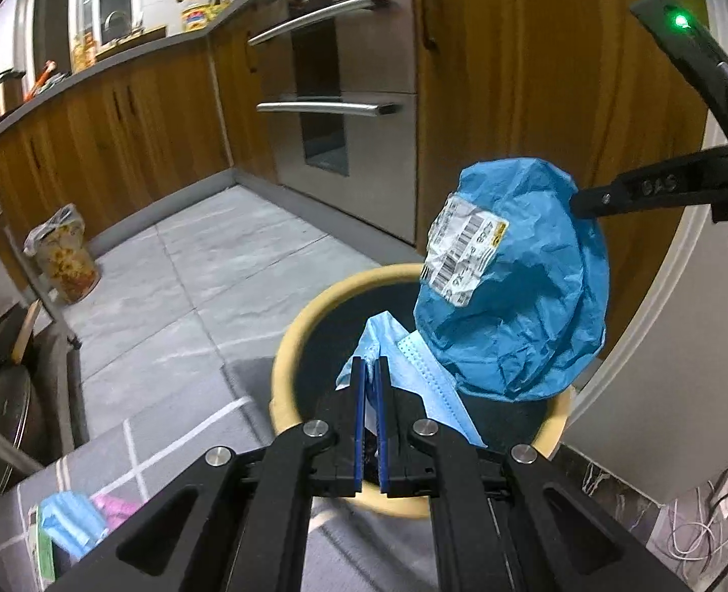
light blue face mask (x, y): (411, 365)
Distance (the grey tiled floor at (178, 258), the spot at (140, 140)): 59 cm
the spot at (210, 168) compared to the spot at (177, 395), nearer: the spot at (177, 395)
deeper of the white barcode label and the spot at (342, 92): the spot at (342, 92)
